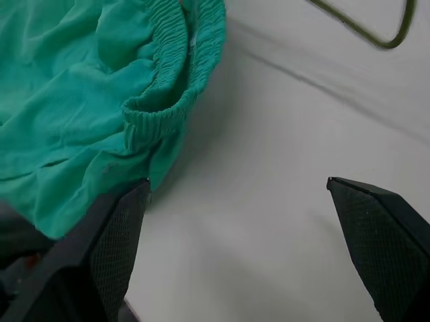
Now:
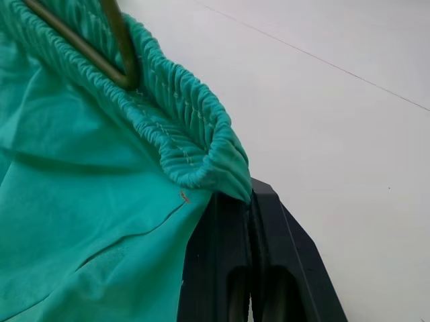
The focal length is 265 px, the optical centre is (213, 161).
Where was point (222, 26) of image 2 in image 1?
out of view
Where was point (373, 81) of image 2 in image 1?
out of view
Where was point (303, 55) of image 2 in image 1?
out of view
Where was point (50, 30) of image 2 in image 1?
out of view
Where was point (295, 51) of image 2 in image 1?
out of view
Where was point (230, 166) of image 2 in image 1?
moved
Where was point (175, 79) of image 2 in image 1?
moved
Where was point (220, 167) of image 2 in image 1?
moved
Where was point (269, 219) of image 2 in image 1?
on the gripper
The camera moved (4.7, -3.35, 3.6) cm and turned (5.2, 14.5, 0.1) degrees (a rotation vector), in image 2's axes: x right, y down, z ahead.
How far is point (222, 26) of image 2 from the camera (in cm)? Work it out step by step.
Match in image 1: out of view, so can't triangulate
Depth ~ 28.1 cm
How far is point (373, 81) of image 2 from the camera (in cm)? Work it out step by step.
Match in image 1: out of view, so can't triangulate
Depth ~ 26.0 cm
